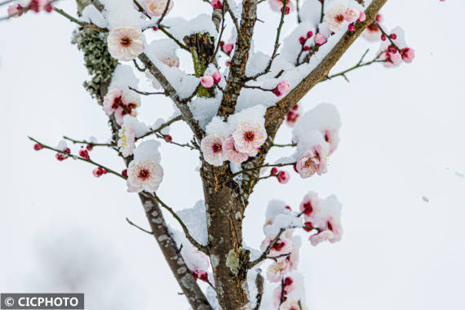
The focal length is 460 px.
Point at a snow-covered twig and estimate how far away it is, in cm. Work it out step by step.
Position in the image: (78, 158)
Edge pixels: (28, 137), (125, 178)
Size in pixels = sqrt((125 - 28)^2 + (178 - 137)^2) = 105 px
Real size: about 8.2 cm
Depth = focal length * real size / size in pixels = 460 * 8.2 / 105 = 35.9 cm
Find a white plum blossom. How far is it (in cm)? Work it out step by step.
Position in the image: (145, 168)
Edge pixels: (140, 191), (151, 140)
Size in pixels = sqrt((151 - 140)^2 + (191 - 140)^2) = 52 px
Real size: about 3.7 cm
Depth = focal length * real size / size in pixels = 460 * 3.7 / 52 = 32.7 cm
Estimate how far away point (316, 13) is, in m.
0.439
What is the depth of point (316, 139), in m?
0.345
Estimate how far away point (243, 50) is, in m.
0.296
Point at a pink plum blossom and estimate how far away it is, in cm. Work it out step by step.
Position in the image: (126, 43)
Edge pixels: (108, 46), (143, 39)
Size in pixels = sqrt((143 - 108)^2 + (46 - 39)^2) = 36 px
Real size: about 2.2 cm
Depth = focal length * real size / size in pixels = 460 * 2.2 / 36 = 28.1 cm
